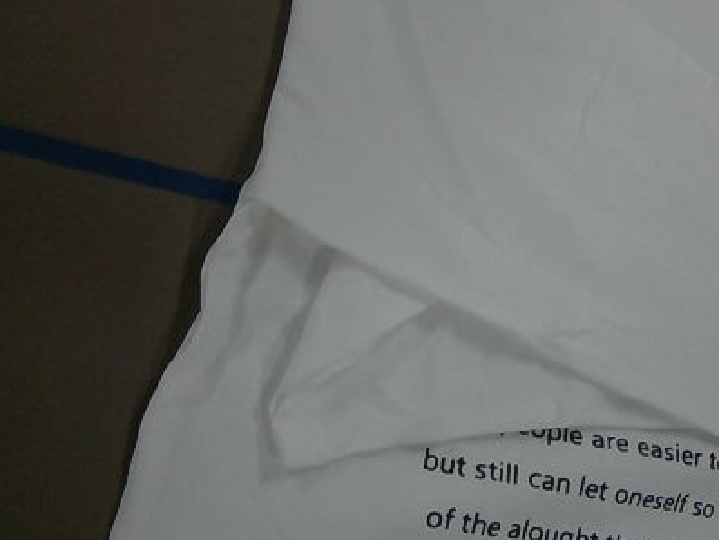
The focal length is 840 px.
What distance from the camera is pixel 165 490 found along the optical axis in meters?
0.314

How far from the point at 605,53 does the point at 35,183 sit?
0.881ft

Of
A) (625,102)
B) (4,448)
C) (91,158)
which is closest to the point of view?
(4,448)

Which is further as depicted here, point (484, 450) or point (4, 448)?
point (484, 450)

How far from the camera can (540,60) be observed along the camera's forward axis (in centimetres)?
39.9

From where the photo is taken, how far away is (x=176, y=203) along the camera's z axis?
337 millimetres

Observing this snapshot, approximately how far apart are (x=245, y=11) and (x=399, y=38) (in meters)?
0.069

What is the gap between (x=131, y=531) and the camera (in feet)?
1.014

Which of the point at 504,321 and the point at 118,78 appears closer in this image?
the point at 118,78

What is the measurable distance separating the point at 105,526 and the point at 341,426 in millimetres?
92

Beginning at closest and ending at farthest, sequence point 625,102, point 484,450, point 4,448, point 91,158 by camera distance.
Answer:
1. point 4,448
2. point 91,158
3. point 484,450
4. point 625,102

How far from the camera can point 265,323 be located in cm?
33.6

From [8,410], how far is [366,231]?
149 mm

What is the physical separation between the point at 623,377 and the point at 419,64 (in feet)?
0.559

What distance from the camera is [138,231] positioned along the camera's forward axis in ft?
1.087

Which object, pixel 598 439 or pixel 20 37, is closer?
pixel 20 37

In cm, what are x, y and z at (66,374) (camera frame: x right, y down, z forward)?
(-10.5, 3.8, 31.5)

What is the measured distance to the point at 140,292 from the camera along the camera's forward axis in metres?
0.327

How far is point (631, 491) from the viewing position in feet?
1.203

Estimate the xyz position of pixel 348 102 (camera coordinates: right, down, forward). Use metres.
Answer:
(-0.005, -0.072, 0.366)

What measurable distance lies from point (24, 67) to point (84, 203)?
57mm

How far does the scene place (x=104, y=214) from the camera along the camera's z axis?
0.329 meters

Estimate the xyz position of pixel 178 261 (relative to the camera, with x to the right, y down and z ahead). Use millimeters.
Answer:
(-70, -3, 334)
